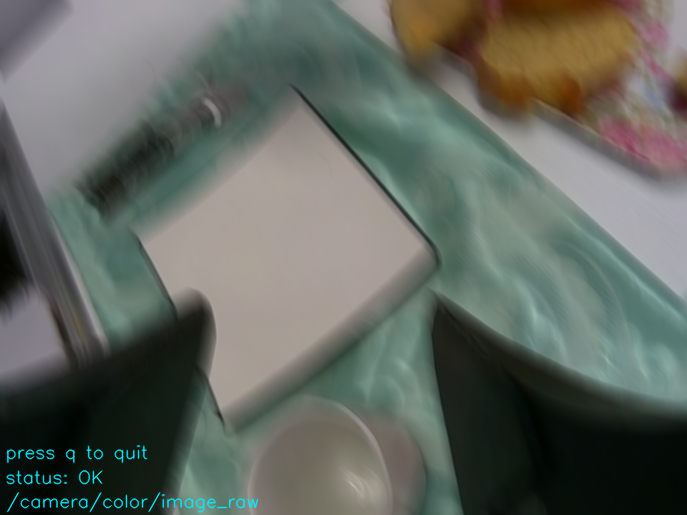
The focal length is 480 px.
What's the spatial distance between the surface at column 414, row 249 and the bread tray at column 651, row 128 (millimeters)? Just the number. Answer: 190
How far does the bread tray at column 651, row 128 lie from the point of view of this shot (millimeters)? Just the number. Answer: 342
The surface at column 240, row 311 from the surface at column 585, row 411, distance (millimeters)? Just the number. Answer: 362
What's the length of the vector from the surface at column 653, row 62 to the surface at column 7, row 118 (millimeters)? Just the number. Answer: 770
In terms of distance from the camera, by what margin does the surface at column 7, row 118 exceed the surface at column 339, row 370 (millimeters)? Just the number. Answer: 296
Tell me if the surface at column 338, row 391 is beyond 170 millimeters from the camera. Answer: Yes
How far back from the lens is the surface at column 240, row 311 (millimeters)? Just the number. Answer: 407
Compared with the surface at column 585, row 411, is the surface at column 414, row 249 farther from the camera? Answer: Yes
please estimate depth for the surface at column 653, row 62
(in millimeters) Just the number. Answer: 354
